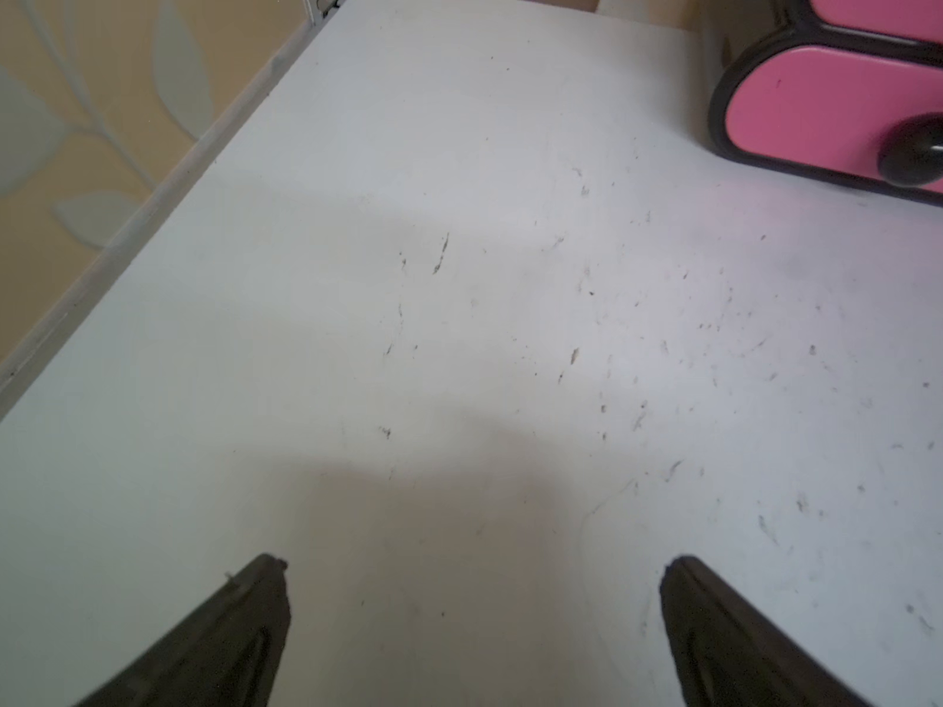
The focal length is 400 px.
Input: The drawer @ 818,106 sideways from the fingers: how far?
Output: Right: 0.173 metres.
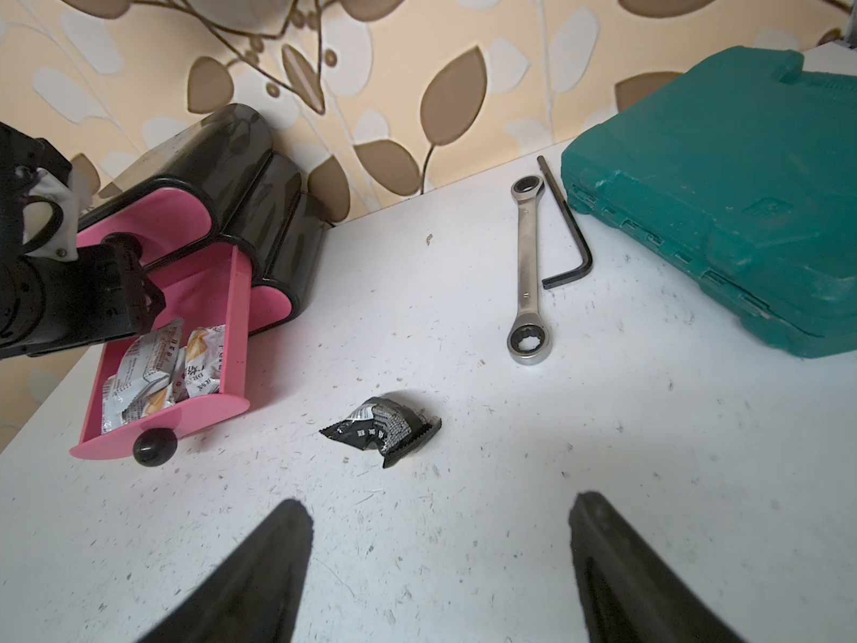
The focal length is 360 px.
Input: The wrench @ 530,338 sideways from the fingers: how far?
Output: Right: 0.076 metres.
